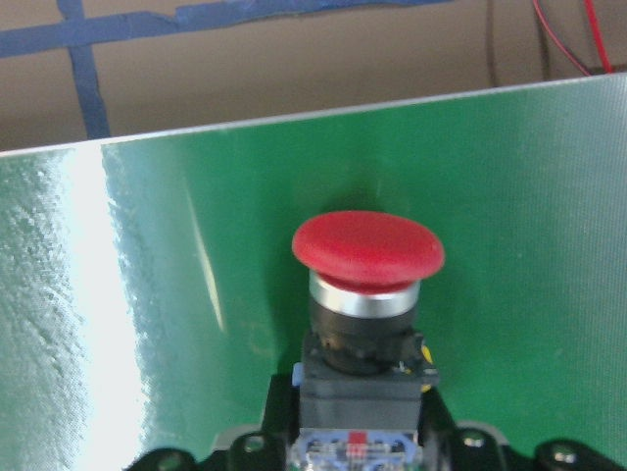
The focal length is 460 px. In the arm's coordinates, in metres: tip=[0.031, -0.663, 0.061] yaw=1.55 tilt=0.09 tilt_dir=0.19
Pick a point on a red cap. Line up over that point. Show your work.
Red cap: pixel (368, 252)
Going straight down, the gripper lands at: (349, 399)
Error right in the picture: about 0.003 m
Error up in the picture: about 0.060 m
Picture right, in the arm's axes = (cos(yaw), sin(yaw)) = (cos(1.55), sin(1.55)) = (0.021, 1.000)
Picture up, in the arm's axes = (-sin(yaw), cos(yaw)) = (-1.000, 0.021)
Move = error right * picture right + error up * picture up = 0.003 * (0.021, 1.000) + 0.060 * (-1.000, 0.021) = (-0.060, 0.004) m
Goal = tip + move = (0.031, -0.663) + (-0.060, 0.004) = (-0.029, -0.659) m
Length of the move = sqrt((-0.060)^2 + 0.004^2) = 0.060 m
Lined up already (within 0.02 m)? 0.060 >= 0.02, so no
